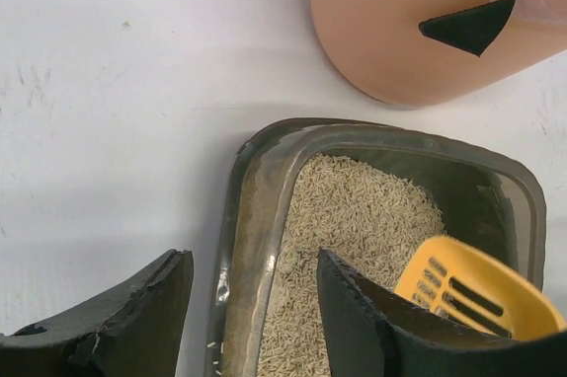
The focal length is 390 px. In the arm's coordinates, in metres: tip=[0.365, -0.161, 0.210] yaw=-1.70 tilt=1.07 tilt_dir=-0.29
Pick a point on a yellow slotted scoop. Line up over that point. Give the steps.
Yellow slotted scoop: pixel (451, 279)
Going straight down, the gripper lands at: (193, 266)
Gap right in the picture ~ 0.146 m
Gap up in the picture ~ -0.009 m
Picture right, in the arm's axes = (cos(yaw), sin(yaw)) = (cos(-1.70), sin(-1.70)) = (-0.129, -0.992)
Picture up, in the arm's axes = (-sin(yaw), cos(yaw)) = (0.992, -0.129)
Move = gap right * picture right + gap up * picture up = 0.146 * (-0.129, -0.992) + (-0.009) * (0.992, -0.129) = (-0.028, -0.144) m
New position = tip + move = (0.365, -0.161) + (-0.028, -0.144) = (0.337, -0.305) m
Length of the move = sqrt((-0.028)**2 + (-0.144)**2) = 0.147 m
Already lined up (within 0.02 m)? 0.147 >= 0.02, so no
